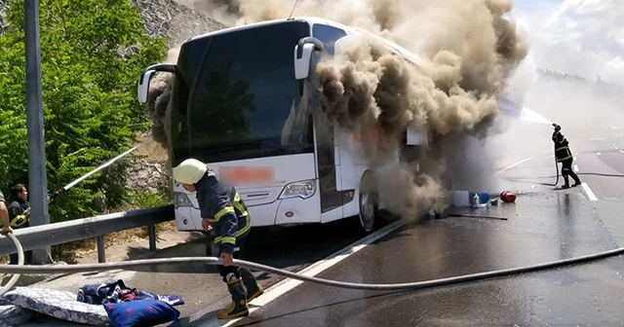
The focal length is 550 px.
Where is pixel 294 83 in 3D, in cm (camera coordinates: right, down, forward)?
(-23, -106, 729)

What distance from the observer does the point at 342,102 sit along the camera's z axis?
782 centimetres

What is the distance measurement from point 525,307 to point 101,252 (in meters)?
5.30

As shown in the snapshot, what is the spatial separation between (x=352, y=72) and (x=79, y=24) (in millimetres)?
7120

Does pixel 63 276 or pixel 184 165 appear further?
pixel 63 276

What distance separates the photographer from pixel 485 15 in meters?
15.5

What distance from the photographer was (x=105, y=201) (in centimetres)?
989

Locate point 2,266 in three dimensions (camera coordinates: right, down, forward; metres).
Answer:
(-2.17, 0.72, 3.87)

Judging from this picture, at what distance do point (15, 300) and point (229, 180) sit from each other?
3.17 metres

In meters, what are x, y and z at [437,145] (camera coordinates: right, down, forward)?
(2.89, -0.42, 12.73)

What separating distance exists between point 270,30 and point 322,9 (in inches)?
419

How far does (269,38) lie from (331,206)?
247 centimetres

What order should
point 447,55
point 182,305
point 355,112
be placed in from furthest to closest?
point 447,55
point 355,112
point 182,305

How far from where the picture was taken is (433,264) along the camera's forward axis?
262 inches

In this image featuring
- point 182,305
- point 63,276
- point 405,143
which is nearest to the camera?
point 182,305

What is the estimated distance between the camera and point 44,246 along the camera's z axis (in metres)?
6.40

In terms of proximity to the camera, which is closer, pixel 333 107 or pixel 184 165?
pixel 184 165

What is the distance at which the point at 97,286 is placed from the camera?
201 inches

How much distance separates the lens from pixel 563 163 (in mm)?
15984

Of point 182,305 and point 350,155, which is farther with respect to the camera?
point 350,155

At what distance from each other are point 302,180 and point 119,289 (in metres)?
2.90

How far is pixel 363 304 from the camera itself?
510 cm

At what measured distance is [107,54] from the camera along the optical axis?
12367 millimetres
